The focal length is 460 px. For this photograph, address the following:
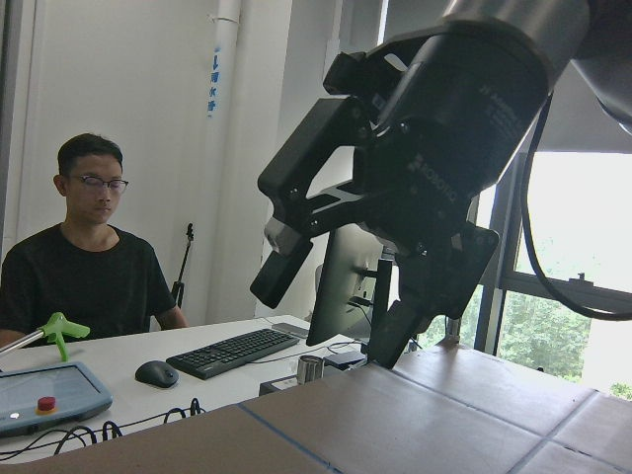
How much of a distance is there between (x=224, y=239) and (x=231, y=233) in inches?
2.49

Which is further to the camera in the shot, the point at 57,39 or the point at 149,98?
the point at 149,98

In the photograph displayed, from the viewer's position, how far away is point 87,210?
1361mm

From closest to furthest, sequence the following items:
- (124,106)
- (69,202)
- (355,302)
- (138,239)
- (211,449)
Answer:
1. (211,449)
2. (355,302)
3. (69,202)
4. (138,239)
5. (124,106)

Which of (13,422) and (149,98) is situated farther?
(149,98)

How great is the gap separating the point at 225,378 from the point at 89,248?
2.108 ft

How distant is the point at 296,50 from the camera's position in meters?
2.405

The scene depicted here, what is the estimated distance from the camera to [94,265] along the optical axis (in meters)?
1.421

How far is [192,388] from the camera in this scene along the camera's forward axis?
106.4 centimetres

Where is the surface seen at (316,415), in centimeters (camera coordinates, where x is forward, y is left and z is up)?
(80.1, 0.0, -30.6)

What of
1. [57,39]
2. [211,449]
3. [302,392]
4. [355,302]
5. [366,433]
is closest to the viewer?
[211,449]

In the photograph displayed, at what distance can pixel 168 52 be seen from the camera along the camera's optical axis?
259.9 centimetres

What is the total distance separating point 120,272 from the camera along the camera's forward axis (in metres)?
1.477

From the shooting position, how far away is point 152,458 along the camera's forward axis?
2.005 feet

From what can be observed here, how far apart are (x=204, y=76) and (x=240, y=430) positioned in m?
2.366

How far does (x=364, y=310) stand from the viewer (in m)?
1.330

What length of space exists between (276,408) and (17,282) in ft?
2.997

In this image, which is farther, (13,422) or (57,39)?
(57,39)

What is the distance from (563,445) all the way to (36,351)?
1.184 m

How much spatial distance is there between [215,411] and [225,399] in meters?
0.274

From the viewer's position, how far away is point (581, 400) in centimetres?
104.0

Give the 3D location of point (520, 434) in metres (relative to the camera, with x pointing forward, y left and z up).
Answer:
(0.830, -0.370, -0.352)

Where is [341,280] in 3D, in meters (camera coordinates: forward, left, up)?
(1.123, -0.060, -0.101)
